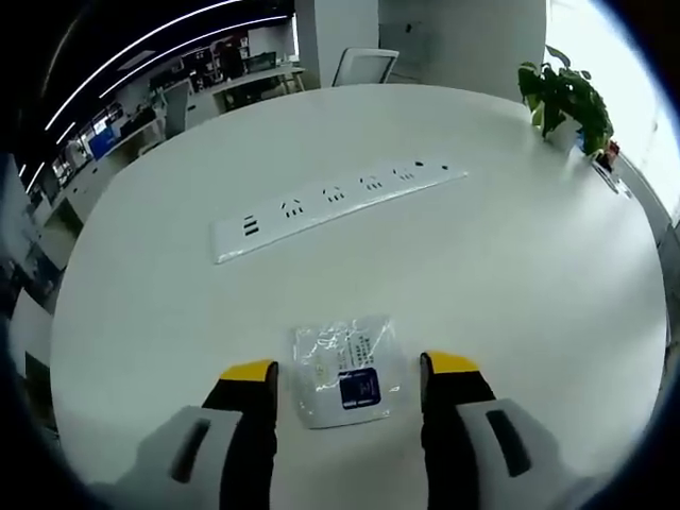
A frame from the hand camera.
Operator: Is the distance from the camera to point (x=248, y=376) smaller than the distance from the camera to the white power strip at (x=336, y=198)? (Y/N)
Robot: Y.
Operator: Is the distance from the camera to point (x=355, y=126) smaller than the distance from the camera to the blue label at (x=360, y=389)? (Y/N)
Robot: N.
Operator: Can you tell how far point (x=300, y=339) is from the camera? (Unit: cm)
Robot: Around 11.3 cm.
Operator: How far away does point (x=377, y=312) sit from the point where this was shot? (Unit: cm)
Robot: 12.2 cm from the camera.
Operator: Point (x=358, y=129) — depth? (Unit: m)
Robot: 0.286 m.
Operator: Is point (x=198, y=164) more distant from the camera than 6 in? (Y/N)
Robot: Y.
